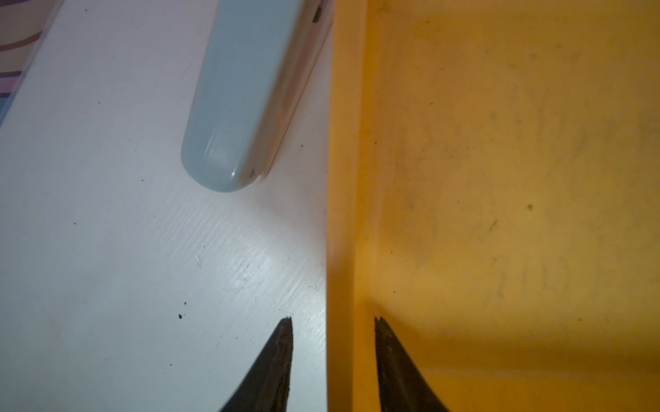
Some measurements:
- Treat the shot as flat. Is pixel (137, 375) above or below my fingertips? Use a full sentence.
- In the shot, pixel (137, 375) is below the fingertips.
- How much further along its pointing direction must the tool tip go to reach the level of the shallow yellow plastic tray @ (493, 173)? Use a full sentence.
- Counting only the direction the gripper points, the shallow yellow plastic tray @ (493, 173) is ahead of the jaw tips by 0.06 metres.
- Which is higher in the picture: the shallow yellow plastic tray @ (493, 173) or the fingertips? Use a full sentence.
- In the picture, the shallow yellow plastic tray @ (493, 173) appears higher than the fingertips.
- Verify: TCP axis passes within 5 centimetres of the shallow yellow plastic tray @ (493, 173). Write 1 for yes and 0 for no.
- 0
